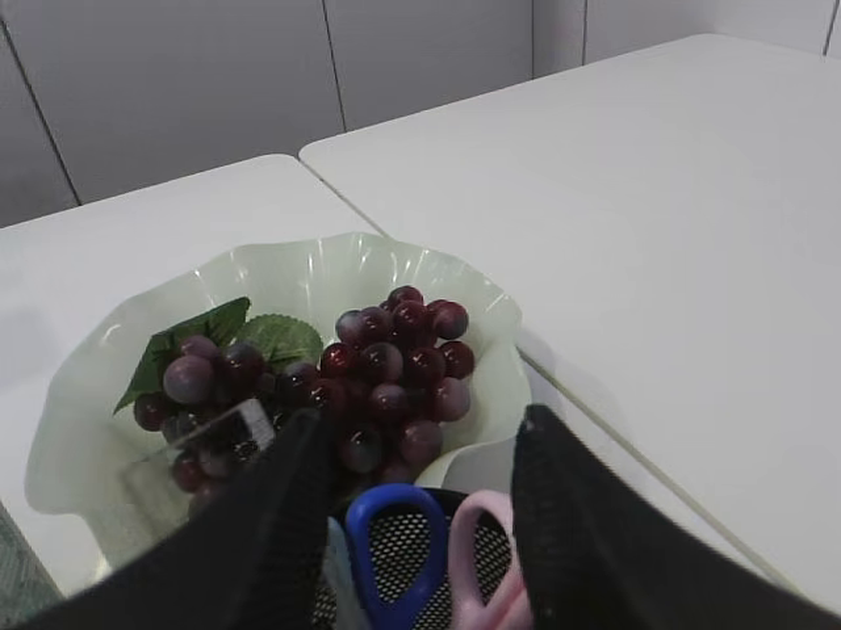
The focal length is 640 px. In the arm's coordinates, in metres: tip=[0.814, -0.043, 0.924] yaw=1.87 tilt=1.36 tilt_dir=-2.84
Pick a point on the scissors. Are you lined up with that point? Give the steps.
Scissors: at (434, 551)
Going straight down, the gripper lands at: (422, 599)
Error right in the image: about 0.004 m
Error up in the image: about 0.009 m
Image right, in the arm's axes = (cos(yaw), sin(yaw)) = (cos(1.87), sin(1.87)) = (-0.295, 0.956)
Image up, in the arm's axes = (-sin(yaw), cos(yaw)) = (-0.956, -0.295)
Move = error right * image right + error up * image up = 0.004 * (-0.295, 0.956) + 0.009 * (-0.956, -0.295) = (-0.010, 0.001) m
Target = tip + move = (0.814, -0.043) + (-0.010, 0.001) = (0.804, -0.042) m
Distance to move = sqrt((-0.010)^2 + 0.001^2) = 0.010 m
Lined up (within 0.02 m)? 0.010 < 0.02, so yes
